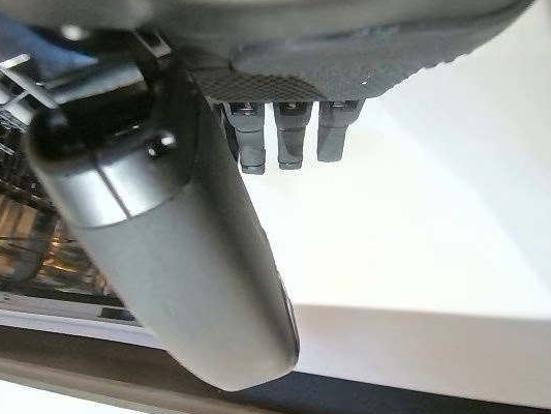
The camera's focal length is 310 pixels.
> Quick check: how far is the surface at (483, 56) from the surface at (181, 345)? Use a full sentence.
A string stretched from the surface at (483, 56) to the surface at (181, 345) would measure 13.1 in.
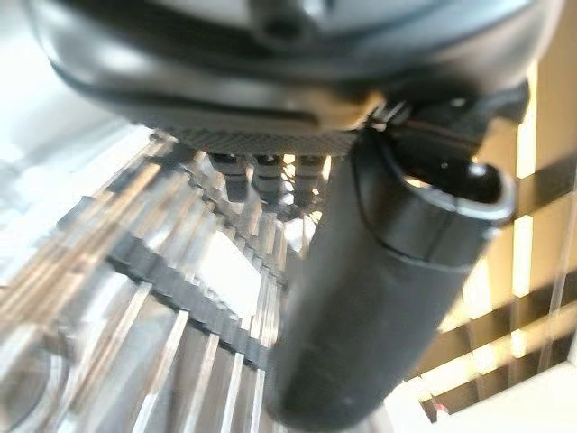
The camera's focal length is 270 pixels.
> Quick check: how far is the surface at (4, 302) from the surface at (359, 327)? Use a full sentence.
A string stretched from the surface at (4, 302) to the surface at (359, 327) would measure 5.7 in.
